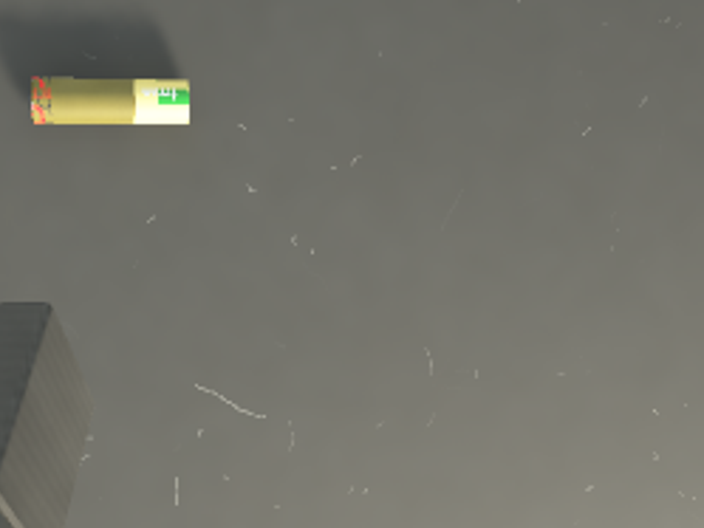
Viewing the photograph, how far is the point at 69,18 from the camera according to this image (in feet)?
1.210

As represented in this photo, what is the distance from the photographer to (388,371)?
47.3 centimetres

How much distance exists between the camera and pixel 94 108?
364mm

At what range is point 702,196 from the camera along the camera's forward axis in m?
0.511

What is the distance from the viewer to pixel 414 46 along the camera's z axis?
0.425m

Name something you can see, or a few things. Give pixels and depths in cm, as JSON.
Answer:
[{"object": "battery", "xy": [108, 100], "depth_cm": 36.5}]
